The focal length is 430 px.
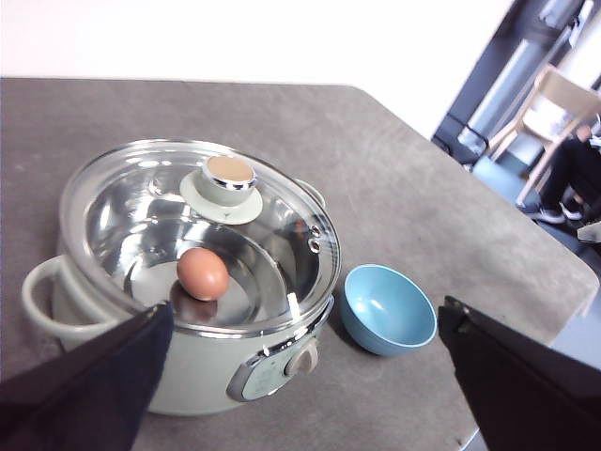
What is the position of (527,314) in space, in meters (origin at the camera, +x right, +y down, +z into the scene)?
(0.346, 0.139, 0.675)

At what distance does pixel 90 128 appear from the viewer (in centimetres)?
63.2

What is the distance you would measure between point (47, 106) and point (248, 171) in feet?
1.504

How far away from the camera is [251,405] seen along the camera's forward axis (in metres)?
0.410

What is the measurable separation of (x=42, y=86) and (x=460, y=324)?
2.517 ft

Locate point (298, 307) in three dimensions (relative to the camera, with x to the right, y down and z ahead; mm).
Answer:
(-8, 66, 347)

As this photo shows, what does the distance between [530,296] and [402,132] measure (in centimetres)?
51.0

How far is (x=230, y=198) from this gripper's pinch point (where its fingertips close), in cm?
22.1

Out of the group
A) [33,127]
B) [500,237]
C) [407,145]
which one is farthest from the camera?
[407,145]

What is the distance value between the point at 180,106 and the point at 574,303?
2.551 feet

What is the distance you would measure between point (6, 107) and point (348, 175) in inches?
21.51

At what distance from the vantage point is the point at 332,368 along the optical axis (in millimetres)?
473

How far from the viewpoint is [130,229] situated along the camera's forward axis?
1.355ft

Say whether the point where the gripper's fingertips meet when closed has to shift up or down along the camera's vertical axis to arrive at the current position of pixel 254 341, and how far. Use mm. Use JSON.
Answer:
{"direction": "down", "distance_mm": 57}

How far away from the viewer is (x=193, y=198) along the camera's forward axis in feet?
1.131

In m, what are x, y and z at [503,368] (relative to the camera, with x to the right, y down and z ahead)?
(0.037, 0.027, 0.082)

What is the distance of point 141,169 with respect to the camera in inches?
15.79

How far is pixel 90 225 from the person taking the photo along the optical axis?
0.340 metres

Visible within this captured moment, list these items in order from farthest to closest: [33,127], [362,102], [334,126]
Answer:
1. [362,102]
2. [334,126]
3. [33,127]

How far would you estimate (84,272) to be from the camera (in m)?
0.295

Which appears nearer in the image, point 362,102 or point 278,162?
point 278,162

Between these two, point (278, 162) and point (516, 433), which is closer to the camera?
point (516, 433)

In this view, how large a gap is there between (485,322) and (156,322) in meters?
0.072

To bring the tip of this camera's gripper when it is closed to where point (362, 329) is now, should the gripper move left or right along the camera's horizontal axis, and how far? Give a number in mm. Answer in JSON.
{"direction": "right", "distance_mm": 60}

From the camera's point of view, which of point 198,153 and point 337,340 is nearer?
point 198,153

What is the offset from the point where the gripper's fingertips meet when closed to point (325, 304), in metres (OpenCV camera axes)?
(0.016, 0.042, 0.237)

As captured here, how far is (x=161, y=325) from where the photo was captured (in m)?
0.098
